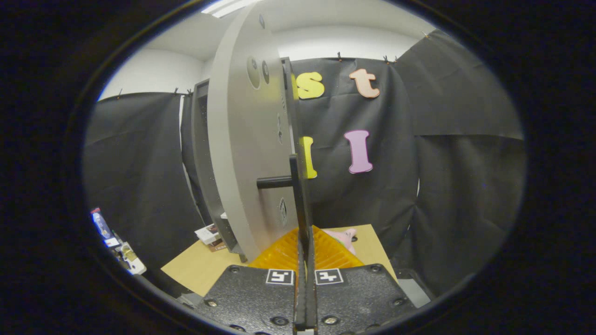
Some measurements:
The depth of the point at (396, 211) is 95.5 cm.
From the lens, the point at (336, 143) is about 92.8 cm away.
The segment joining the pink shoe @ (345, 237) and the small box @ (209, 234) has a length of 73.7 cm.
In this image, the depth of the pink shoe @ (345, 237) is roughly 66.3 cm.
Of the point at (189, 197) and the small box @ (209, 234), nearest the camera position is the small box @ (209, 234).
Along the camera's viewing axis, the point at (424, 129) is 70.4 cm out.
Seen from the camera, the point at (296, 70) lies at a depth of 85.7 cm.
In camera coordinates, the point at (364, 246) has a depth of 66.0 cm.
